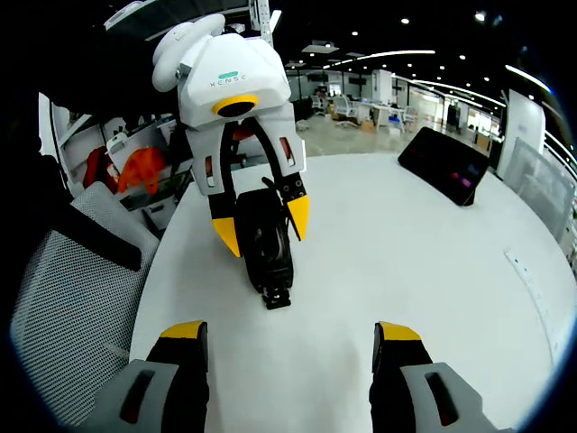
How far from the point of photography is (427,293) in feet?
0.52

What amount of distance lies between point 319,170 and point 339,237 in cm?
20.6

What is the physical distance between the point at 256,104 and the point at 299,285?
0.541 ft

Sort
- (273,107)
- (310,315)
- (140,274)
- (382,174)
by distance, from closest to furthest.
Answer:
(273,107) → (310,315) → (140,274) → (382,174)

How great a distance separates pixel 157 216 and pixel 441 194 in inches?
64.12

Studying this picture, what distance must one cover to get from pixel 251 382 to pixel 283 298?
3.41 inches

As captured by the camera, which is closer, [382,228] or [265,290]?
[265,290]

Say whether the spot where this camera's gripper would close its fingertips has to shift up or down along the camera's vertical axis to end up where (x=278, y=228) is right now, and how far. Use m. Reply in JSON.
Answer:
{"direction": "up", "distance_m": 0.062}

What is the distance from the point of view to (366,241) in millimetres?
226

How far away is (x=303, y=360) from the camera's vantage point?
131mm

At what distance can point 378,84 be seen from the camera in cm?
363.4

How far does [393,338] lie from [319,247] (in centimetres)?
15.7

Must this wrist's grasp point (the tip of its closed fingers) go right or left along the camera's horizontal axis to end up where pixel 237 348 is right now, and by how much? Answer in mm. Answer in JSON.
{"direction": "left", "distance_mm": 51}

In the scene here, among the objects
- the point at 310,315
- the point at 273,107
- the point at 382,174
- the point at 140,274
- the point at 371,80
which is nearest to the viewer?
the point at 273,107

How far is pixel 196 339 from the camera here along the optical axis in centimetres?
7.5

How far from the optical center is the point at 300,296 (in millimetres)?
180

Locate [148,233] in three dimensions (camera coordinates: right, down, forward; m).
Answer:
(-0.256, 0.007, 0.275)

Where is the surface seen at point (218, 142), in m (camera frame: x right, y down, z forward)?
(-0.061, -0.073, 0.142)

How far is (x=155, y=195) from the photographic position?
119.2 cm

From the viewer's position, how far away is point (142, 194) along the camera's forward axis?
4.021 ft

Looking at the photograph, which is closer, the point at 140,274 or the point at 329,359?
the point at 329,359

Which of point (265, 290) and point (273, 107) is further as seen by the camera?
point (265, 290)

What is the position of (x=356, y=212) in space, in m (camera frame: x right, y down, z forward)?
(0.098, -0.025, 0.270)

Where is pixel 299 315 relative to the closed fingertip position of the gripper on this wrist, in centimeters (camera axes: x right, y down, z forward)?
(0.5, 1.8, 3.9)

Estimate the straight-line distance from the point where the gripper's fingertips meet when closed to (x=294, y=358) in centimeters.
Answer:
4.6

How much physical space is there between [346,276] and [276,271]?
0.08m

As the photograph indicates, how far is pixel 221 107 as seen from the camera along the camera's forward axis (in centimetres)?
8.6
